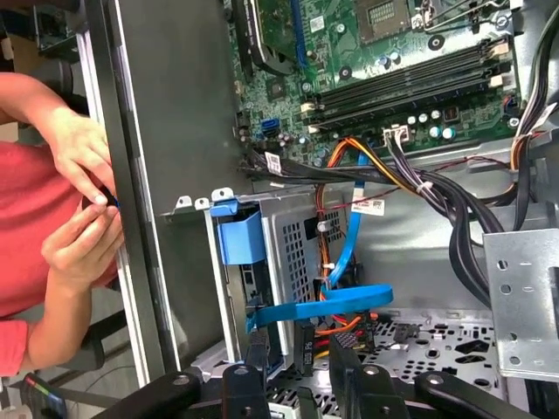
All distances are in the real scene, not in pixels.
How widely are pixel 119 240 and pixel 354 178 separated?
36.9 cm

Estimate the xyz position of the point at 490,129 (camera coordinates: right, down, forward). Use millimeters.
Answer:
(160, -63, 257)

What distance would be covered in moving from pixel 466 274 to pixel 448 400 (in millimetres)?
100

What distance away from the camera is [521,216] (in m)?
0.195

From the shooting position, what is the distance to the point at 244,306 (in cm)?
22.1

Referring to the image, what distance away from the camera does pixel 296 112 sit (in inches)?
13.24

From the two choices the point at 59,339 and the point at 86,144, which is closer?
the point at 86,144

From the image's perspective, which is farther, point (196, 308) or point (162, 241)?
point (196, 308)

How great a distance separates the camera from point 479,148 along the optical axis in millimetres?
268

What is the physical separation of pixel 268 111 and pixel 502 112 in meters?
0.203

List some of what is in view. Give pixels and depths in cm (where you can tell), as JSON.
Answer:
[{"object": "disk", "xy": [246, 288], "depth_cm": 21.9}, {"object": "blue data cable", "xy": [323, 306]}]

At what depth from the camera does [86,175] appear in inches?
18.01

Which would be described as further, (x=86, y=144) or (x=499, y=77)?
(x=86, y=144)

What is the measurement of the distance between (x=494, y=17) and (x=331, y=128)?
143mm

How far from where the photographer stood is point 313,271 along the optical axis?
0.863ft

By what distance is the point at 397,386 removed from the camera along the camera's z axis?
113mm

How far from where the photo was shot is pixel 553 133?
0.135 metres

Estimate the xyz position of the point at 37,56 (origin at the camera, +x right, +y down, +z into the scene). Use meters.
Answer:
(-1.272, -0.832, 1.814)
